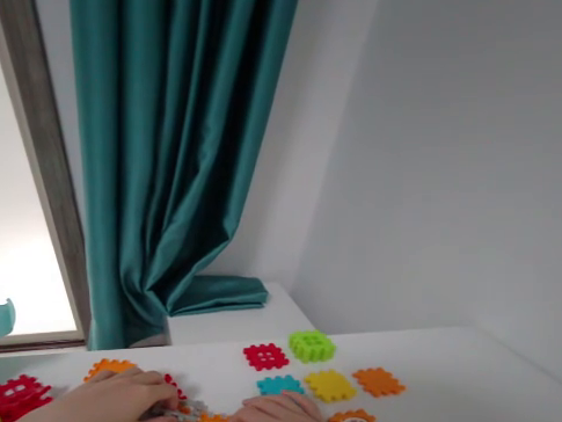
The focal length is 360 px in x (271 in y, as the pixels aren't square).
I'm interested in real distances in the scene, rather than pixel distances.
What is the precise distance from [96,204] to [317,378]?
2.079ft

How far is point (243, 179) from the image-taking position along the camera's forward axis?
848 mm

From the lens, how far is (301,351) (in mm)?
455

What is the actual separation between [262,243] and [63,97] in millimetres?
728

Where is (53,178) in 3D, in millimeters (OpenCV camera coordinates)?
(-540, -109, 852)

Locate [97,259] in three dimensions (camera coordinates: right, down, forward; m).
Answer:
(-0.442, 0.145, 0.817)

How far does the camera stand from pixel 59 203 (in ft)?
2.88

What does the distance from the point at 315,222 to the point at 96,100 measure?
70.0cm

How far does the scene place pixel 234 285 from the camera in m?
1.10

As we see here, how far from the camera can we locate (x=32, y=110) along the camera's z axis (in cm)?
78.7

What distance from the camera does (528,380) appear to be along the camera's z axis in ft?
1.68

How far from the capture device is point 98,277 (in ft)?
2.75

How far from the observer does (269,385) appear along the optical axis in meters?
0.39

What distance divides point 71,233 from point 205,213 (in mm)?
375

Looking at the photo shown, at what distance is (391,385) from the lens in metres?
0.43

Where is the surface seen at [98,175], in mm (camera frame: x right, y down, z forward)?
(-370, -98, 740)
